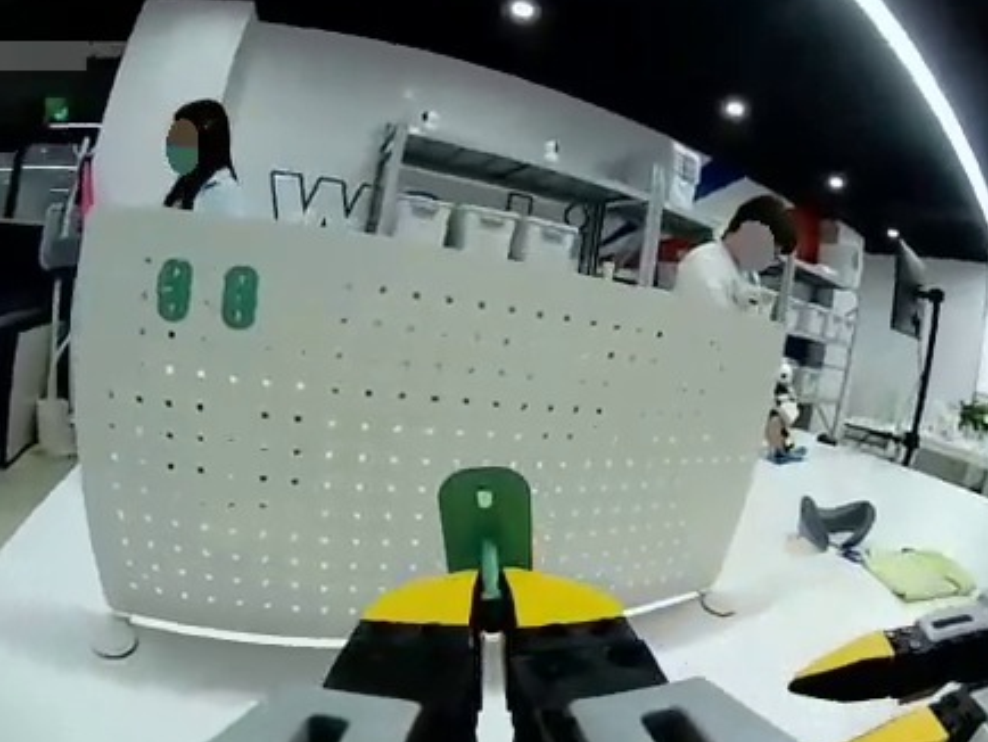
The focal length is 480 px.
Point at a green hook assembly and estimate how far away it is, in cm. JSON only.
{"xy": [483, 529], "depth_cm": 11.9}
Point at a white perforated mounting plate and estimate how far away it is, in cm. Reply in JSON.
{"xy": [424, 449], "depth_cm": 37.4}
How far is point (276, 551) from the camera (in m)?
0.346
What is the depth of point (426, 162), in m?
2.579
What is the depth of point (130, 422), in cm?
29.2
